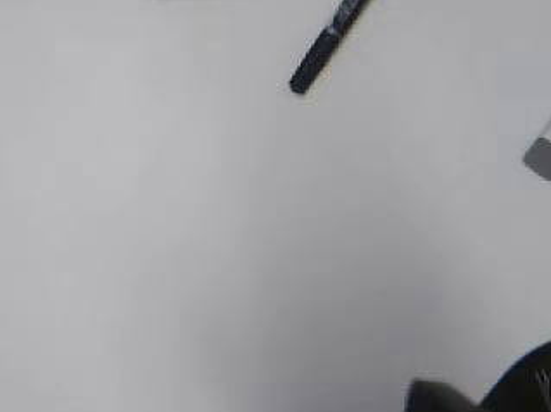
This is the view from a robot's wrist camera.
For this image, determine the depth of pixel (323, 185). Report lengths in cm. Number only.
36.1
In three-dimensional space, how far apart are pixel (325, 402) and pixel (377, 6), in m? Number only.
0.168
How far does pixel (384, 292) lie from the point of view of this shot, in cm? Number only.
35.5
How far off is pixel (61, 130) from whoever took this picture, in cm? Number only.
36.2
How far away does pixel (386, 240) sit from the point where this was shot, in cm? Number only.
35.8
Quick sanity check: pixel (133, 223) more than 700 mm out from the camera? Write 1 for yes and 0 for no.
0
